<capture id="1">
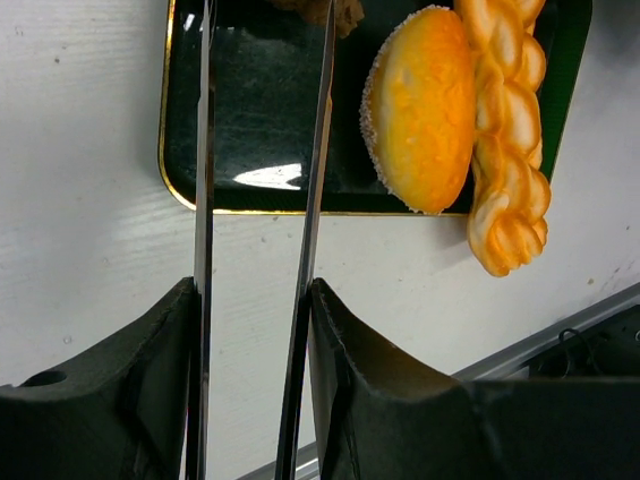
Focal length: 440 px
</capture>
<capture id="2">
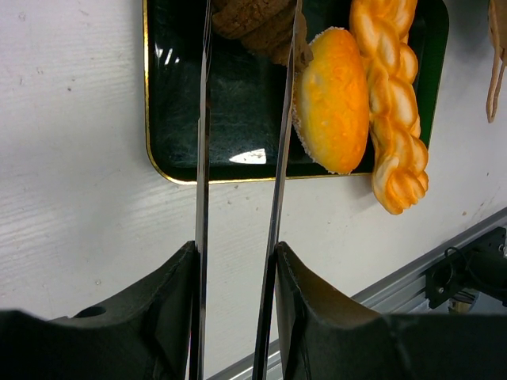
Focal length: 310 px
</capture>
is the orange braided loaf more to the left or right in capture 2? right
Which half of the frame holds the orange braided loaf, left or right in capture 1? right
